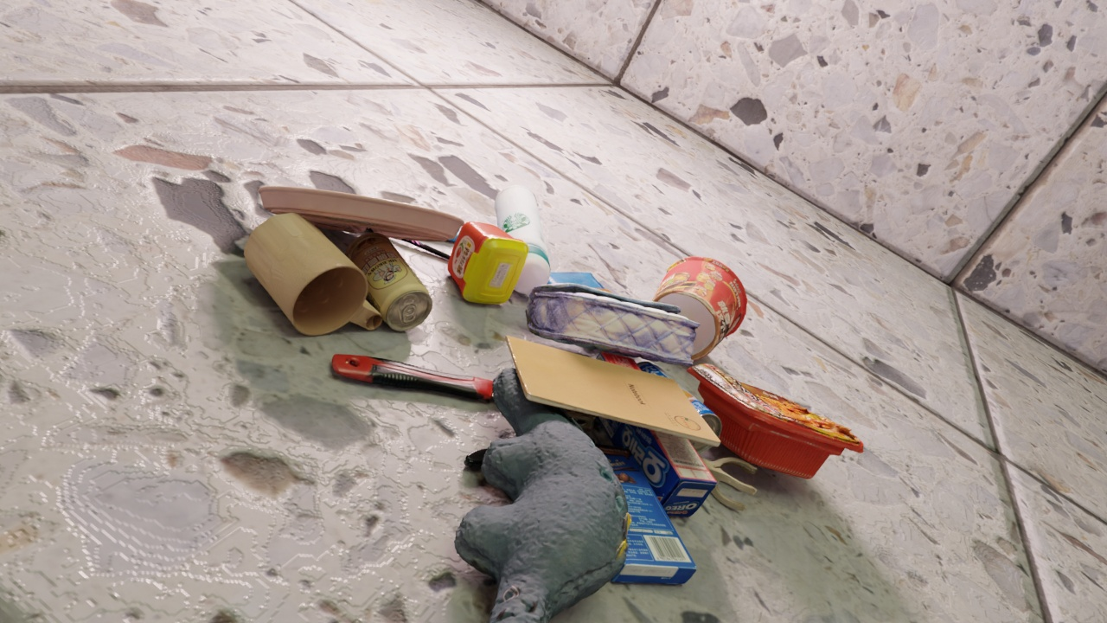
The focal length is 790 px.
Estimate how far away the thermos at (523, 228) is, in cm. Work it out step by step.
Edge pixels: (508, 186), (529, 293)
True size parallel to the image plane ≈ 15.6 cm
Size in the image = √((529 - 508)² + (293 - 186)²) = 109 px
Depth = focal length × true size / size in the image = 790 × 15.6 / 109 = 113.1 cm
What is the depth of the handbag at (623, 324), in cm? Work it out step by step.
Edge pixels: (526, 306), (695, 340)
True size parallel to the image plane ≈ 21.1 cm
Size in the image = √((695 - 526)² + (340 - 306)²) = 172 px
Depth = focal length × true size / size in the image = 790 × 21.1 / 172 = 96.9 cm
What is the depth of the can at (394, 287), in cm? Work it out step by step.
Edge pixels: (357, 236), (419, 324)
True size parallel to the image plane ≈ 12.0 cm
Size in the image = √((419 - 357)² + (324 - 236)²) = 108 px
Depth = focal length × true size / size in the image = 790 × 12.0 / 108 = 87.8 cm
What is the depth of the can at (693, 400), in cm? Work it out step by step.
Edge pixels: (646, 360), (707, 448)
True size parallel to the image plane ≈ 12.6 cm
Size in the image = √((707 - 646)² + (448 - 360)²) = 107 px
Depth = focal length × true size / size in the image = 790 × 12.6 / 107 = 93.0 cm
